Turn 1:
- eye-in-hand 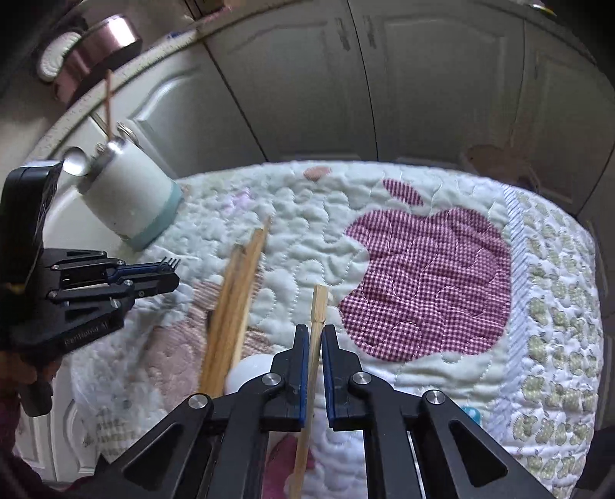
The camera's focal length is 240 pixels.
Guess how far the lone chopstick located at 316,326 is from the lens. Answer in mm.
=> 116 mm
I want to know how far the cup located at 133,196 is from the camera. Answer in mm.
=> 196 mm
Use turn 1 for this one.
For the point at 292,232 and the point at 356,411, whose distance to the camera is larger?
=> The point at 292,232
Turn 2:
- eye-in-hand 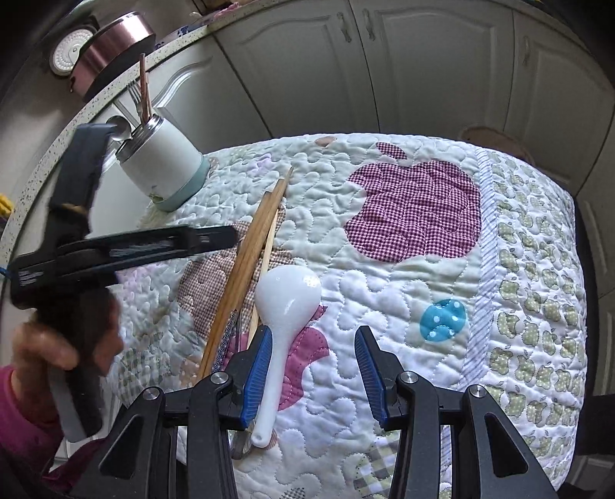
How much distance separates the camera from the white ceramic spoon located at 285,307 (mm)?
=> 169 mm
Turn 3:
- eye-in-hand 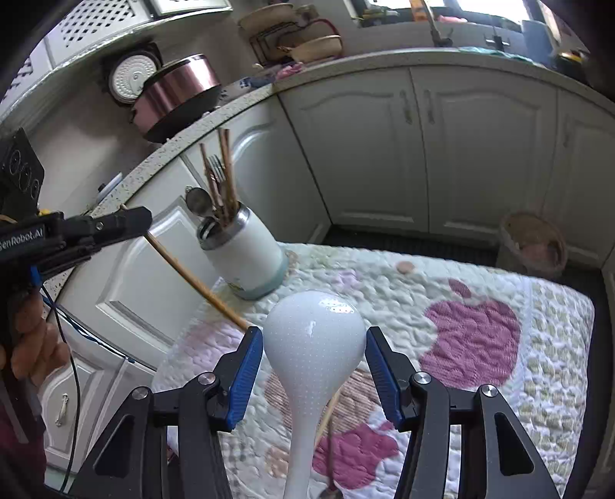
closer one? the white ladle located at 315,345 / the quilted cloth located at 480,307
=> The white ladle
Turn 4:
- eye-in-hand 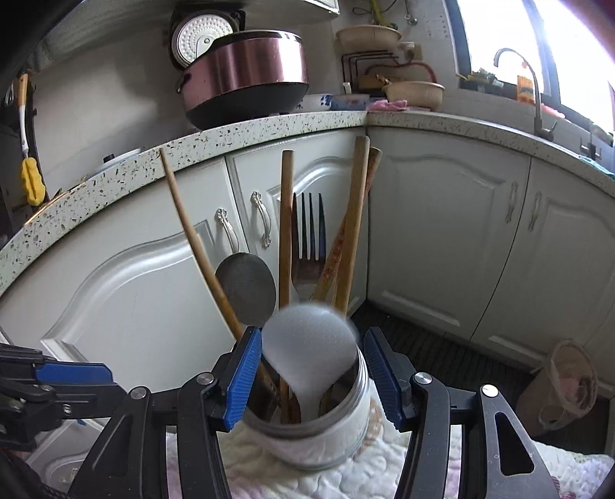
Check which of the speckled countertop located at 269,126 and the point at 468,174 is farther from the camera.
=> The point at 468,174
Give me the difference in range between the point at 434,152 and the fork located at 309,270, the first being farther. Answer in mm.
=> 334 mm
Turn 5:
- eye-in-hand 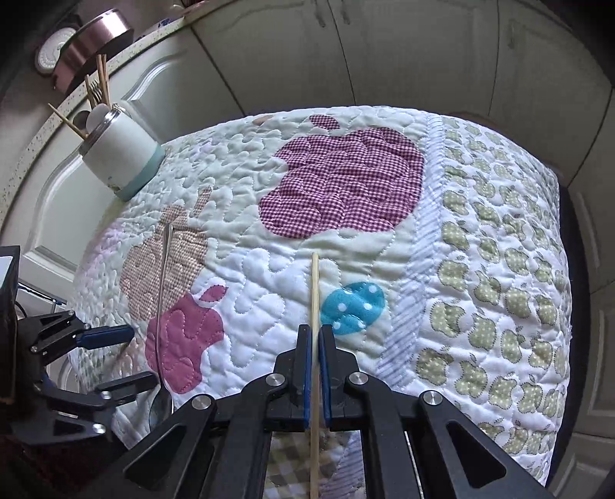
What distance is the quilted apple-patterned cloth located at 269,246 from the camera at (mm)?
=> 158 mm
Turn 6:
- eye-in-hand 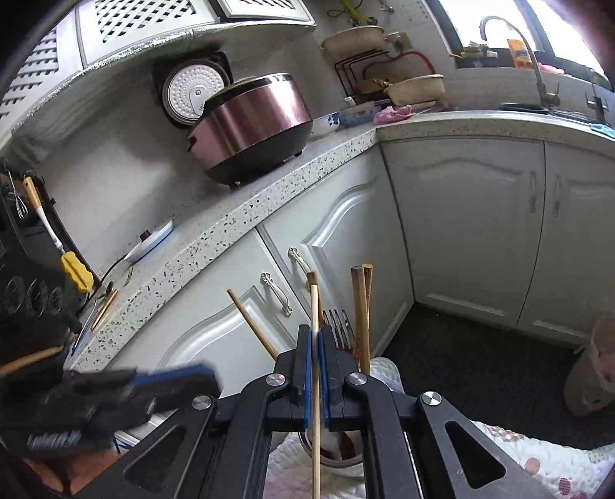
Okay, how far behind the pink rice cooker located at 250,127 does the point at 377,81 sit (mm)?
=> 218 mm
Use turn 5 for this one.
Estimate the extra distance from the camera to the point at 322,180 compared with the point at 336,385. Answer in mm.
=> 91 mm
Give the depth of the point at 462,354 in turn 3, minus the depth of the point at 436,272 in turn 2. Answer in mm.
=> 51 mm
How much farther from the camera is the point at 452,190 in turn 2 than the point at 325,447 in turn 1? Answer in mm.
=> 67 mm
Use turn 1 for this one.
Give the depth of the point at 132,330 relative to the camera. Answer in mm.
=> 189 mm
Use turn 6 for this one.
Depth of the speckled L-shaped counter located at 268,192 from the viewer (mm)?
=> 358 mm
